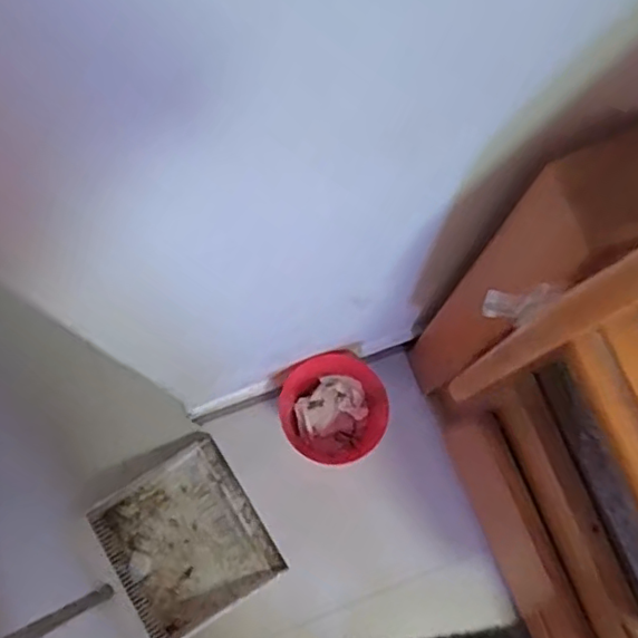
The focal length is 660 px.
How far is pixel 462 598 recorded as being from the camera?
96.6cm

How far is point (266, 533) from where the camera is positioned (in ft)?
3.309

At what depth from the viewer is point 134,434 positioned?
1.134 m

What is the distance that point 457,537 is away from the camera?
97.2 cm

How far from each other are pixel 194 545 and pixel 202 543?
0.040ft

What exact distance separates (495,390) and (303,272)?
0.886 feet

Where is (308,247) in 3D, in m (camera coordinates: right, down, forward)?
(-0.012, -0.083, 0.754)

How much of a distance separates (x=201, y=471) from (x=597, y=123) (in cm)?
77.6

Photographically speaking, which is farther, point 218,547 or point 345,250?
point 218,547

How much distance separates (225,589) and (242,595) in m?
0.029

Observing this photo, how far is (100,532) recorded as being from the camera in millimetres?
988

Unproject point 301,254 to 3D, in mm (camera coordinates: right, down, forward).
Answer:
(-20, -74, 752)

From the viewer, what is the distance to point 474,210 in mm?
519

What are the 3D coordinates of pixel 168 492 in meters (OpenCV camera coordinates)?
(-0.229, 0.265, 1.000)

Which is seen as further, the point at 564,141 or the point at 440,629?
the point at 440,629

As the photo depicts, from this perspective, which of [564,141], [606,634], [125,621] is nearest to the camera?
[564,141]

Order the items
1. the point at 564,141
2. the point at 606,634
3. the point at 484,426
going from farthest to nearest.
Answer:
the point at 484,426
the point at 606,634
the point at 564,141

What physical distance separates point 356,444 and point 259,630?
0.302 meters

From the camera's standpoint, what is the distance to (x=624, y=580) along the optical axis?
650mm

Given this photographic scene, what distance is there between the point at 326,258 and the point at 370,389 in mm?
321

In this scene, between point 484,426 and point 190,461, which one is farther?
point 190,461

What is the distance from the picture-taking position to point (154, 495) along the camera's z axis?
100.2 centimetres

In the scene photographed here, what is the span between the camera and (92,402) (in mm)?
1137
